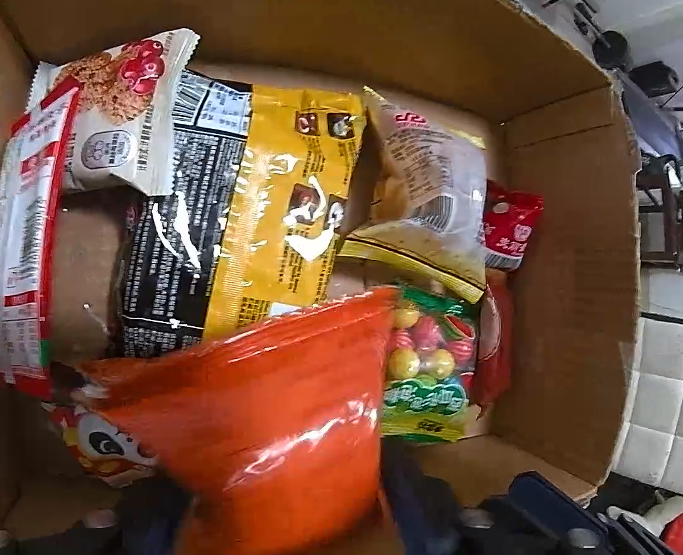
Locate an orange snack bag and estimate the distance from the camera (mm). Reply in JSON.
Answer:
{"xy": [277, 424], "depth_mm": 82}

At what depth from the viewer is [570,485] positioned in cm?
18.2

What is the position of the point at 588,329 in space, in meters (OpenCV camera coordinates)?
(0.159, 0.025, 0.209)

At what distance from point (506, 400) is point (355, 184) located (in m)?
0.189

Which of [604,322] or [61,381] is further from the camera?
[604,322]

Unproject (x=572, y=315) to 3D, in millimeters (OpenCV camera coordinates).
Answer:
(153, 18, 221)

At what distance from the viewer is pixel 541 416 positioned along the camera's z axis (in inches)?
9.10

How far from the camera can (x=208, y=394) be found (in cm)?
8.0

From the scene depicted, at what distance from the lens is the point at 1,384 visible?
0.380 feet

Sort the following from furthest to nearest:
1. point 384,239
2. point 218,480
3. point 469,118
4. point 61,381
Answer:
1. point 469,118
2. point 384,239
3. point 61,381
4. point 218,480

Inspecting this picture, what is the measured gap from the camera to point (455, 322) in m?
0.218

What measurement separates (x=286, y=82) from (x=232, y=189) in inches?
3.67

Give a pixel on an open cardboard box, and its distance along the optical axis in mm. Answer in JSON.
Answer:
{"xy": [566, 242], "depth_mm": 227}

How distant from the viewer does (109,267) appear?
0.170m

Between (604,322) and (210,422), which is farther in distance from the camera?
(604,322)

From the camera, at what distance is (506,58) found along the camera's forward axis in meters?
0.184

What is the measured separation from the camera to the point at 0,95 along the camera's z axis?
11.6cm

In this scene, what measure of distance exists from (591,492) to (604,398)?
5.7 centimetres

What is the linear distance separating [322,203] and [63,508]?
0.195m
